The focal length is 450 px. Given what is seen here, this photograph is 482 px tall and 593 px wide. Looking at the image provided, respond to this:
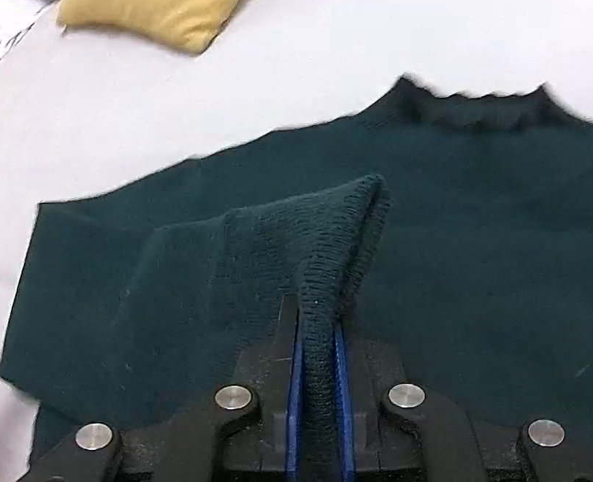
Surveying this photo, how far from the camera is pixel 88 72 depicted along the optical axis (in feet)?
1.82

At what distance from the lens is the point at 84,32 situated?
0.66 metres

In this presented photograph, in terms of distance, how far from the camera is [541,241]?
0.22m

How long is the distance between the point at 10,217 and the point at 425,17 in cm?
47.9

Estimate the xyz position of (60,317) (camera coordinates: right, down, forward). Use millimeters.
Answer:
(-156, 53, 270)

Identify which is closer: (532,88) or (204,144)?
(532,88)

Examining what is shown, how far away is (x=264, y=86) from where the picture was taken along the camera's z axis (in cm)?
39.4

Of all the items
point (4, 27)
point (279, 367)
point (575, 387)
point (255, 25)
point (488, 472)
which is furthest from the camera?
point (4, 27)

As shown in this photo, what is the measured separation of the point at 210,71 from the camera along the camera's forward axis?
0.44m

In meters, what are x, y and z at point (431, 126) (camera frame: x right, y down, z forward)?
(0.089, -0.075, 0.284)

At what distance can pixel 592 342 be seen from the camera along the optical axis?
181mm

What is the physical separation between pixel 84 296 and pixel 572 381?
0.907 ft

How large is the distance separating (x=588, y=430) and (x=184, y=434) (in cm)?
18.0

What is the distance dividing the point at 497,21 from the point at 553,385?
325 mm

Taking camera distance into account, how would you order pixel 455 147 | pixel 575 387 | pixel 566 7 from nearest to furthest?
pixel 575 387, pixel 455 147, pixel 566 7

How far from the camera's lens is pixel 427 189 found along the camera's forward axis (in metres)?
0.26

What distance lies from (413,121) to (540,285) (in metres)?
0.14

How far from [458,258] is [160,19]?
0.45 m

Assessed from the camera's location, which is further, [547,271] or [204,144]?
[204,144]

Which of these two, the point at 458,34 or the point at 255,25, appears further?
the point at 255,25

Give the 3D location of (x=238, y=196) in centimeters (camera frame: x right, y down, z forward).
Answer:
(-3.9, -3.0, 30.7)

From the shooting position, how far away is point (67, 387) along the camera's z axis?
246mm

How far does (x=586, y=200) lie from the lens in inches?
8.67
